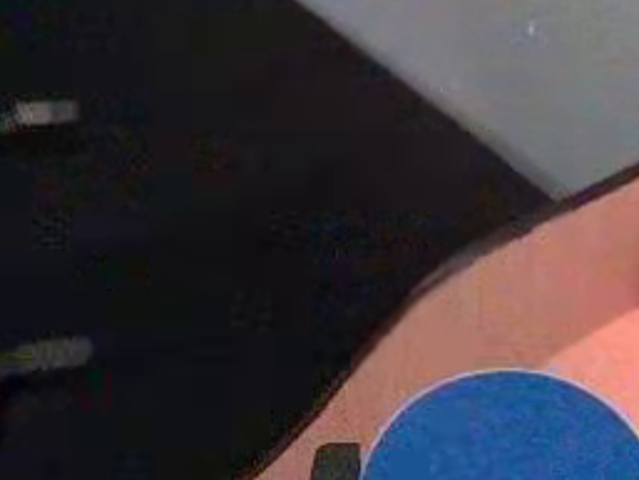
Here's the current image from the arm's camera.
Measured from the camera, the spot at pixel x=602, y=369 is 28.1 centimetres away.
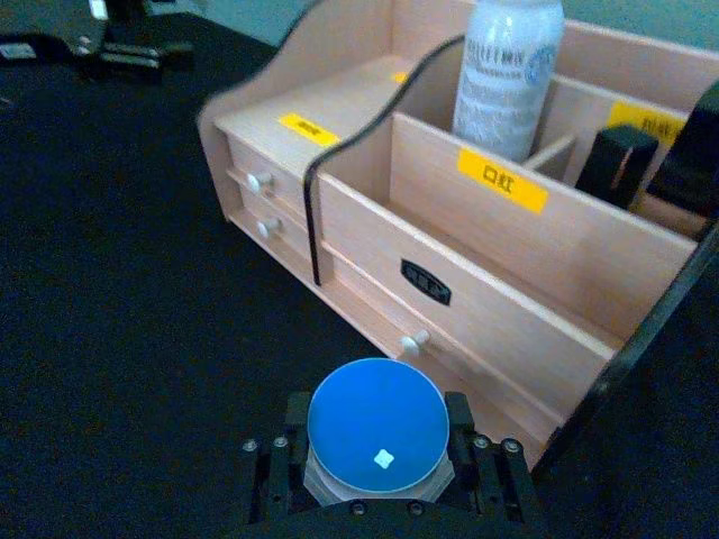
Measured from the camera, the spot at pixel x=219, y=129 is 29.8 centimetres away.
